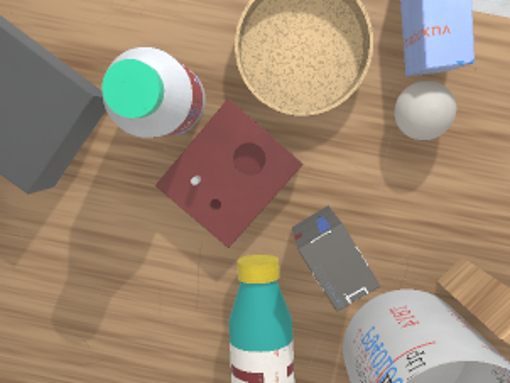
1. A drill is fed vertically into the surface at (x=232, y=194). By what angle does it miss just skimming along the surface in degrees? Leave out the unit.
90
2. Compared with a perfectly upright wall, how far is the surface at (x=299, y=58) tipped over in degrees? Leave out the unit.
90
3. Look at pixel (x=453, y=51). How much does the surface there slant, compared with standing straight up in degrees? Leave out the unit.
90
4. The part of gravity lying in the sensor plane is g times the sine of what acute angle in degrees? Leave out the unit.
7
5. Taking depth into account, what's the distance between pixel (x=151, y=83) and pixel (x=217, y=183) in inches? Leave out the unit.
4
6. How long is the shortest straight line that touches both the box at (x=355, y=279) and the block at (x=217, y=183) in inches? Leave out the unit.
1
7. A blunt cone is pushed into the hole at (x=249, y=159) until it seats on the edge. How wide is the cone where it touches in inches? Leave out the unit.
1
